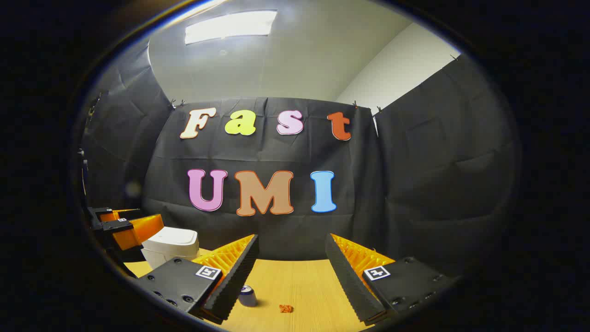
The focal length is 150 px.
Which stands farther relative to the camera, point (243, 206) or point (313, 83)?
point (313, 83)

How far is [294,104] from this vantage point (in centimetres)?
109.6

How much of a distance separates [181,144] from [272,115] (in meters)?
0.765

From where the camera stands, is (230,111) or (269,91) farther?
(269,91)

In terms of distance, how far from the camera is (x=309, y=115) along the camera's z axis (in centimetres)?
107.5

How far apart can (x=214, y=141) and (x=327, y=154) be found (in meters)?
0.805

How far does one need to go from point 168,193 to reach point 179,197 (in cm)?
11.6

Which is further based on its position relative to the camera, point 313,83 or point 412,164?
point 313,83

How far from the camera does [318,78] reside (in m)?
1.838

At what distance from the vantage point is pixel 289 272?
2.158 ft

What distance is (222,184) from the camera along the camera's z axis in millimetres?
888

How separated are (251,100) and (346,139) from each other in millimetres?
857

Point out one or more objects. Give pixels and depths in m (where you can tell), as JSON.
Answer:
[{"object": "garbage bin", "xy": [168, 249]}, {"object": "table", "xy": [299, 276], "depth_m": 0.609}, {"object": "crumpled paper", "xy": [286, 308]}, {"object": "pop can", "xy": [248, 296]}]

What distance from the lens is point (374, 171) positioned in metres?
0.985

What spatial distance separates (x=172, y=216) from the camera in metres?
0.790

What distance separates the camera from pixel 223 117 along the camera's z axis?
1.010 metres

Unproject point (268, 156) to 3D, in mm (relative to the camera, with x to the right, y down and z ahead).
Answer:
(-157, -179, 956)

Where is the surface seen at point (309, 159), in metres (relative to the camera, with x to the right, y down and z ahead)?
(0.111, -0.158, 0.977)
